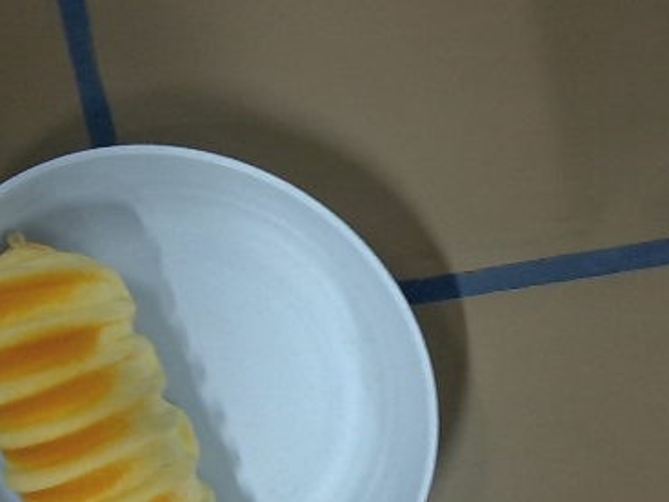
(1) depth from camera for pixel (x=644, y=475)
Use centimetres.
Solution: Approximately 31.8 cm.
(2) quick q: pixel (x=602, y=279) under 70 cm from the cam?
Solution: Yes.
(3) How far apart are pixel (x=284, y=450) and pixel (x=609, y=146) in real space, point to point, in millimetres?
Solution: Approximately 169 mm.
